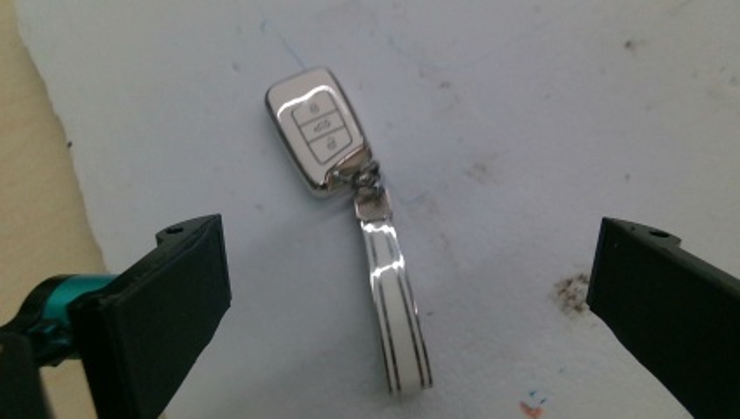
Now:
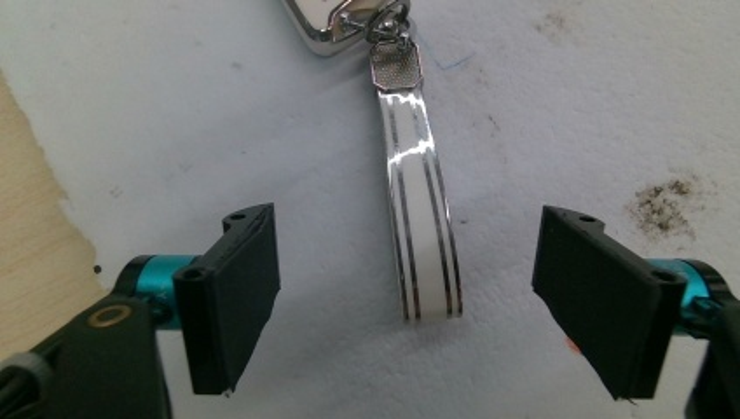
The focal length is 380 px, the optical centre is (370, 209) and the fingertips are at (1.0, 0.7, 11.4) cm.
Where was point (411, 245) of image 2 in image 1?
[390, 338]
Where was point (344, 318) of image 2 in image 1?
[338, 394]
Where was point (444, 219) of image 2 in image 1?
[414, 316]
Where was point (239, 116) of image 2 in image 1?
[260, 242]
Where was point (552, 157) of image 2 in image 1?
[489, 262]
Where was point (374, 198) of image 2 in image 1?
[361, 299]
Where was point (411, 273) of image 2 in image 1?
[391, 357]
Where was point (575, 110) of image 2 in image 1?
[501, 227]
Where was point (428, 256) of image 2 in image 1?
[404, 344]
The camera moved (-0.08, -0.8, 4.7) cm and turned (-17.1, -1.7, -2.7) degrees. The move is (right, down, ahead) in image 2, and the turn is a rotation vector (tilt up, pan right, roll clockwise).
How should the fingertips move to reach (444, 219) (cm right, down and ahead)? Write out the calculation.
Same point in image 1: (414, 316)
Lens distortion: small
Corrected for the turn = (414, 316) rotated by (17.1, 1.7, 2.7) degrees = (421, 202)
Disparity in x = 421 - 444 = -23 px
Pixels from centre = 421 - 370 = 51 px
Depth = (focal length * move right - pixels from centre * move ahead) / disparity = (380 * (-0.08) - 51 * 4.7) / (-23) = (-30.4 - 239.7) / (-23) = -270.1 / (-23) = 11.7 cm
Right of the camera = (x - centre x) * depth / focal length = (444 - 370) * 11.7 / 380 = 2.3 cm
Down from the camera = (y - centre y) * depth / focal length = (219 - 209) * 11.7 / 380 = 0.3 cm
From the fingertips = (right, down, depth) - fingertips = (2.3, 0.3, 11.7) - (1.0, 0.7, 11.4) = (1.3, -0.4, 0.3) cm
Would the fingertips close on that exact spot? yes
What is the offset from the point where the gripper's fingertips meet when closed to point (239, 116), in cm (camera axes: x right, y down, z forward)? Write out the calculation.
Same point in image 1: (260, 242)
Lens distortion: small
Corrected for the turn = (260, 242) rotated by (17.1, 1.7, 2.7) degrees = (271, 122)
Disparity in x = 271 - 239 = 32 px
Pixels from centre = 271 - 370 = -99 px
Depth = (focal length * move right - pixels from centre * move ahead) / disparity = (380 * (-0.08) - (-99) * 4.7) / 32 = (-30.4 - (-465.3)) / 32 = 434.9 / 32 = 13.6 cm
Right of the camera = (x - centre x) * depth / focal length = (239 - 370) * 13.6 / 380 = -4.7 cm
Down from the camera = (y - centre y) * depth / focal length = (116 - 209) * 13.6 / 380 = -3.3 cm
From the fingertips = (right, down, depth) - fingertips = (-4.7, -3.3, 13.6) - (1.0, 0.7, 11.4) = (-5.7, -4.0, 2.2) cm
Would the fingertips close on that exact spot? no
